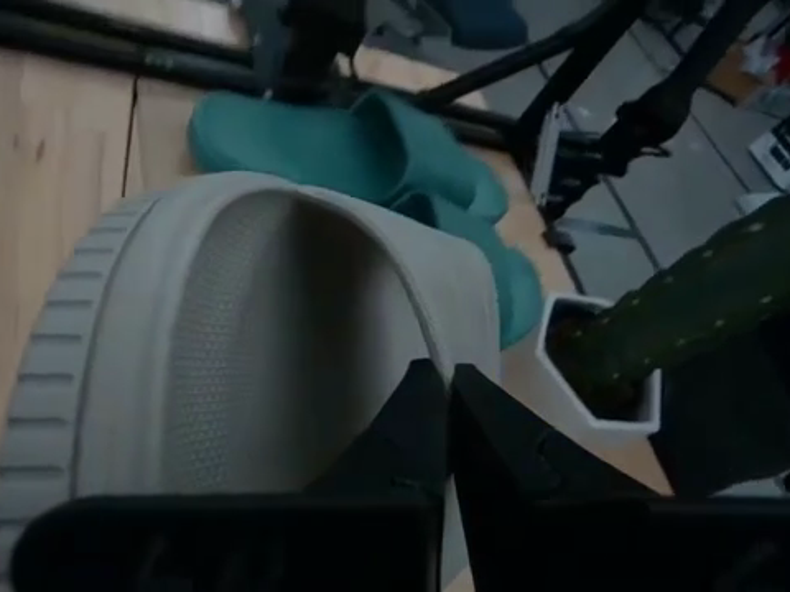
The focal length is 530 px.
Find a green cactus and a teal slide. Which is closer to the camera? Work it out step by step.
Green cactus: pixel (779, 254), depth ≈ 34.1 cm
Teal slide: pixel (374, 150), depth ≈ 41.1 cm
Comparison: 34.1 < 41.1
Closer to the camera: green cactus
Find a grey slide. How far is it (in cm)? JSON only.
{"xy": [252, 296], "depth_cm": 13.0}
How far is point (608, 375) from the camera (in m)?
0.44
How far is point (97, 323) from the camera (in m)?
0.09
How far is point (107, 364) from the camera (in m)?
0.08
